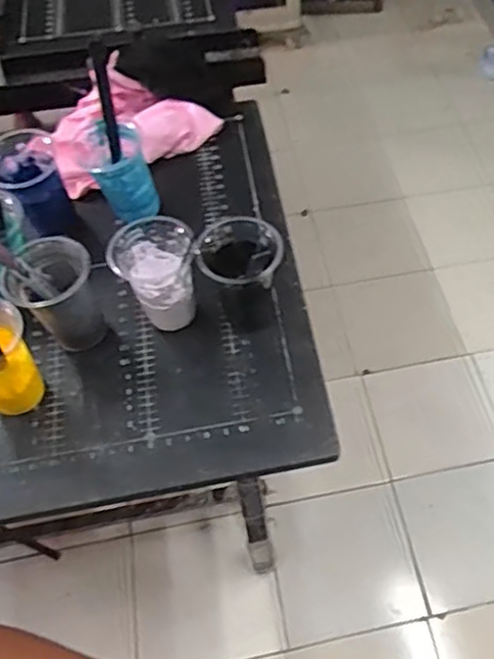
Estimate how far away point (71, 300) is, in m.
0.683
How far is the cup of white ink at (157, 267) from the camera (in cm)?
73.8
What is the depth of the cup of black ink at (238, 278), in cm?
72.8
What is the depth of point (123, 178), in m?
0.799
